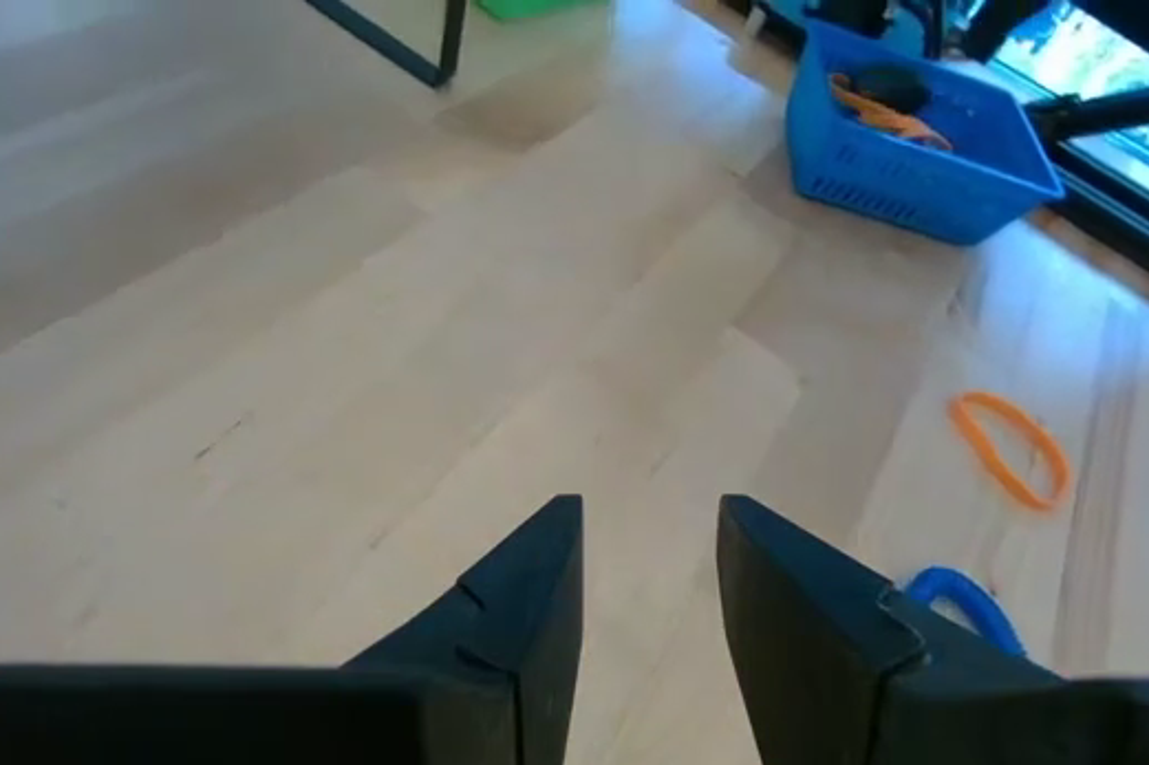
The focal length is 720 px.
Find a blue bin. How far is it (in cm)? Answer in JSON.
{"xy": [951, 195], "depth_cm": 41.3}
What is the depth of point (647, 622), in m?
0.251
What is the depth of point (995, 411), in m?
0.374
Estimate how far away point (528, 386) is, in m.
0.293
